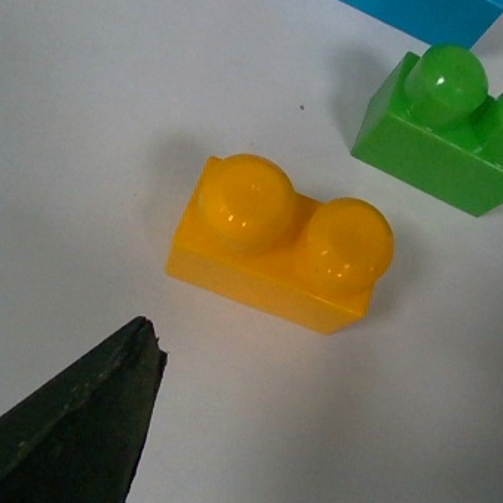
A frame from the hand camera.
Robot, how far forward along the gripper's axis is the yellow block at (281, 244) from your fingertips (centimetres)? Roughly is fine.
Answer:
7
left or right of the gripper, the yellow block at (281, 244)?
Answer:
left
